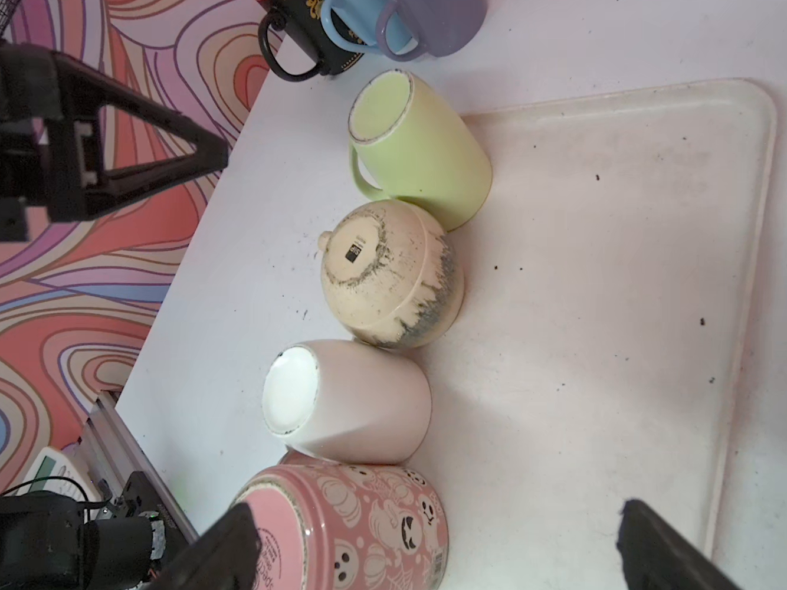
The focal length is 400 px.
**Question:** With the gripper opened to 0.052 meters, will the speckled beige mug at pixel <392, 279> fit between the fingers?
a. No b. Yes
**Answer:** a

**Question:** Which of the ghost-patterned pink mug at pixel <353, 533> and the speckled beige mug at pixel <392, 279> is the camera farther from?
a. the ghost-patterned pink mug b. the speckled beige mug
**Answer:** b

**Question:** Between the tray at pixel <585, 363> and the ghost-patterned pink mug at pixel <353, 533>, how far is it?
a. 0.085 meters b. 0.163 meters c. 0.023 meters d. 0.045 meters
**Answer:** b

